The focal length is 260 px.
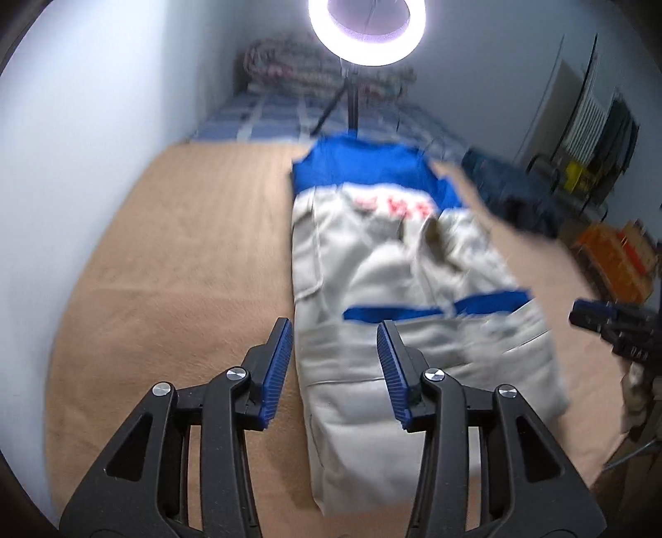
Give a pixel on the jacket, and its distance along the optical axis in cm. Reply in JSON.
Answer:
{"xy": [436, 342], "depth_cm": 21.7}

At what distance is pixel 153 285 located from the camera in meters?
0.231

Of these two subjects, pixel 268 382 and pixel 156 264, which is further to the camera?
pixel 156 264

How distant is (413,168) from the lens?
47.8 cm

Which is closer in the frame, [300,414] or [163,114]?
[300,414]

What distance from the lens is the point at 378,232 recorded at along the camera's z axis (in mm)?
313

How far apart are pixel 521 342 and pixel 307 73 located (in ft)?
3.711

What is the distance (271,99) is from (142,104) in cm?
66.8

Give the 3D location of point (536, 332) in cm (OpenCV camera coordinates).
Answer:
(25.1, 8.3, 23.0)

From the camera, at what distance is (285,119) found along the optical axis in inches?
27.19

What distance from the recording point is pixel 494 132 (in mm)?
1704

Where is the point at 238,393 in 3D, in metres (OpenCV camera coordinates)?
(-0.029, 0.041, 0.070)

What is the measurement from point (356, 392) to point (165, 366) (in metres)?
0.167

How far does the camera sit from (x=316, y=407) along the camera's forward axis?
0.169m

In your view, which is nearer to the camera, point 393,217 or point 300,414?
point 300,414

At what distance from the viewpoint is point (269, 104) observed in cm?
80.4

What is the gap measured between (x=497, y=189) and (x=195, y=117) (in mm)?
801

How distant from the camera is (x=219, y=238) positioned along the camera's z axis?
0.964ft
